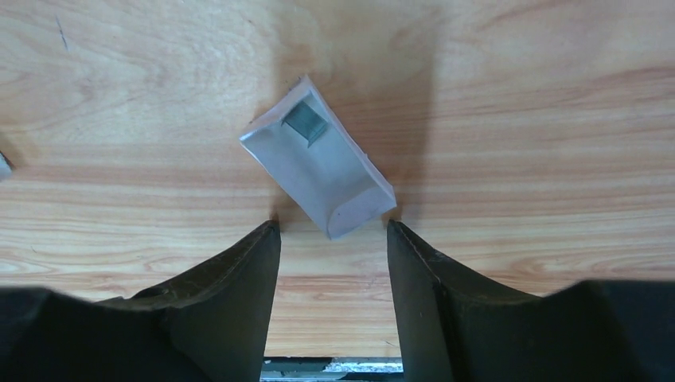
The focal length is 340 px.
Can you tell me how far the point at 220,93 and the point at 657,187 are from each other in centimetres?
17.6

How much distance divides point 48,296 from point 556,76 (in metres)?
0.141

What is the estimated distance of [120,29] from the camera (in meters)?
0.109

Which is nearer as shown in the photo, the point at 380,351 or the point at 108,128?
the point at 108,128

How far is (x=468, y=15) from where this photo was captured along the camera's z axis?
106 millimetres

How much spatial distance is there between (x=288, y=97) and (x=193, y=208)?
0.217ft

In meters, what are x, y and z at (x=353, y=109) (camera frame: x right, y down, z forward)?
(0.007, -0.028, 0.122)

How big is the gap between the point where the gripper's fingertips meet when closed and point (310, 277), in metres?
0.031

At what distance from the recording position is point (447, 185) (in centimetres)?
13.8

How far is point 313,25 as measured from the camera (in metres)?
0.108

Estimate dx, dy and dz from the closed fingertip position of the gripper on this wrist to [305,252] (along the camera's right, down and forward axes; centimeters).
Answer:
(-0.7, 1.1, 0.9)

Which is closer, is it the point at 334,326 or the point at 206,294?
the point at 206,294

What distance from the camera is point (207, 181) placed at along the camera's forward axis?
139 mm

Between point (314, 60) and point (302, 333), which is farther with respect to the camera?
point (302, 333)

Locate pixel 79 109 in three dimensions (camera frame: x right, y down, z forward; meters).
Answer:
(-0.093, -0.029, 0.123)

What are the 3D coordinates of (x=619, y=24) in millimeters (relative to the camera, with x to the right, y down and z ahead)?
(90, -52, 106)

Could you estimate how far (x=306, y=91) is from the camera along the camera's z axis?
11.6cm

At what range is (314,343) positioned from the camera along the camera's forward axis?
0.196 m

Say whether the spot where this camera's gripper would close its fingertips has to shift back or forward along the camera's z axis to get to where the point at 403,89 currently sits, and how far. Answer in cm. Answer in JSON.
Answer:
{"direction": "back", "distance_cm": 3.1}

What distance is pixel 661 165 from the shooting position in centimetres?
13.2

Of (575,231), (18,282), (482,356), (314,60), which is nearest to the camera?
(482,356)

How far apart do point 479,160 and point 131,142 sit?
0.441 ft

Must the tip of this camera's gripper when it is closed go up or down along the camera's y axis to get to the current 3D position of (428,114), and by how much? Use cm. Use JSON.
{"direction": "up", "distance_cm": 4.5}

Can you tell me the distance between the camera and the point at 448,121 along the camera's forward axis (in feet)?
0.407

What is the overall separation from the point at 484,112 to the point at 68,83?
0.147 metres

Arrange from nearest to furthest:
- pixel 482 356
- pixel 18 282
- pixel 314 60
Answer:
pixel 482 356 → pixel 314 60 → pixel 18 282

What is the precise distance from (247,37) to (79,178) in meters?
0.093
